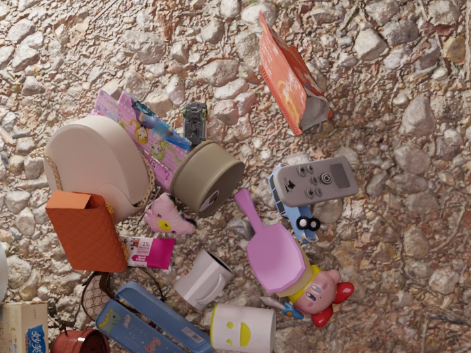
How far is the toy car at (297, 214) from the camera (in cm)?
108.1
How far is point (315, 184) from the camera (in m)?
1.042
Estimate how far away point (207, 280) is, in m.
1.060
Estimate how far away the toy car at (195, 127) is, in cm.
116.6
